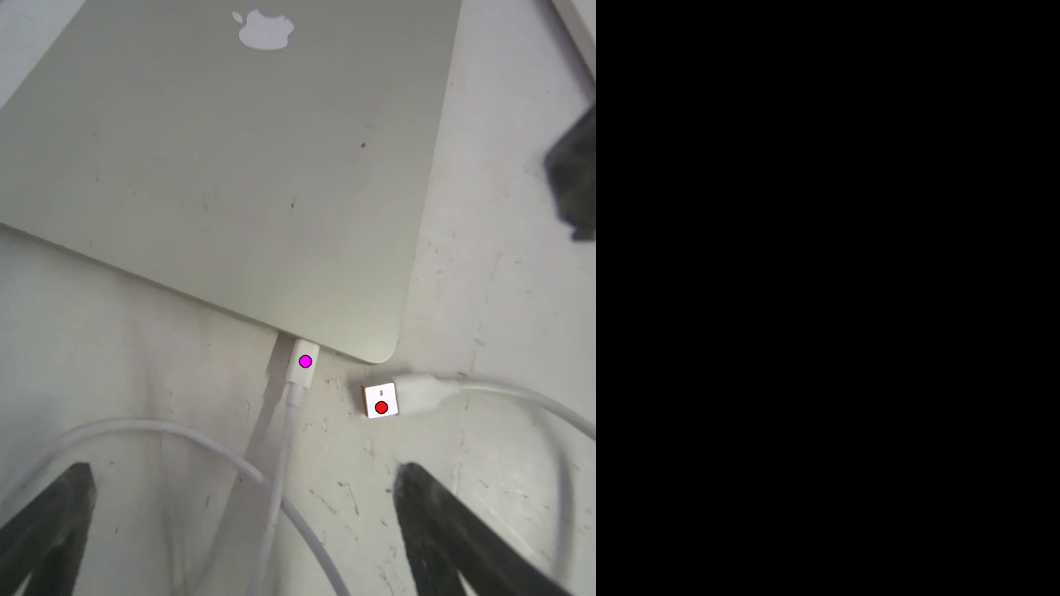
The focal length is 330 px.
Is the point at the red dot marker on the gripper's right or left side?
right

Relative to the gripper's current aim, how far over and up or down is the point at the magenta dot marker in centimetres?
2.2 centimetres to the right and 0.2 centimetres up

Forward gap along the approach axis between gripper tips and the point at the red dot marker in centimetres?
around 4.2 centimetres

